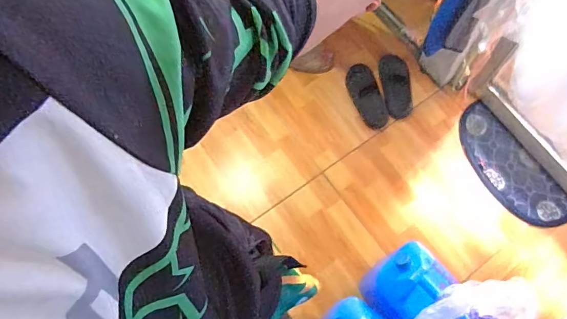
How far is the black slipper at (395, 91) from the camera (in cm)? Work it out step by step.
Edges: (389, 54), (402, 119)
Actual size across the line of sight ≈ 25.0 cm
Apparent size = √((402 − 389)² + (119 − 54)²) = 66 px
Focal length ≈ 390 px
Depth = focal length × actual size ÷ apparent size = 390 × 25.0 ÷ 66 = 147.7 cm
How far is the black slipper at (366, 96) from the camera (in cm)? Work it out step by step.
Edges: (354, 64), (380, 130)
Actual size across the line of sight ≈ 26.8 cm
Apparent size = √((380 − 354)² + (130 − 64)²) = 71 px
Depth = focal length × actual size ÷ apparent size = 390 × 26.8 ÷ 71 = 147.2 cm
